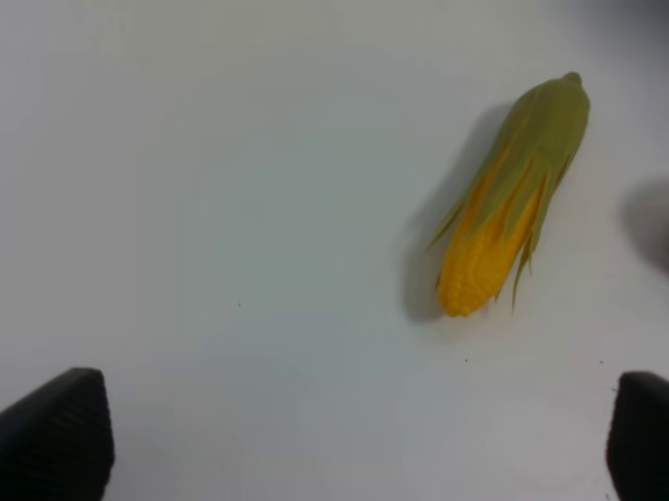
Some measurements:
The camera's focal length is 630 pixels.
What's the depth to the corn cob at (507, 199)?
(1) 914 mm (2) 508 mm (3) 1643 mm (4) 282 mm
4

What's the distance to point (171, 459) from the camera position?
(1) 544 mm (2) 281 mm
2

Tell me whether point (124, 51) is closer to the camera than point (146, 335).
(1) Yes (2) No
2

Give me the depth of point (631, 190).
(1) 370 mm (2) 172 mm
1

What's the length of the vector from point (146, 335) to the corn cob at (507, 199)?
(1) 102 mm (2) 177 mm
2

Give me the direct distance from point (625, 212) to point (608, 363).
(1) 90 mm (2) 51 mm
1

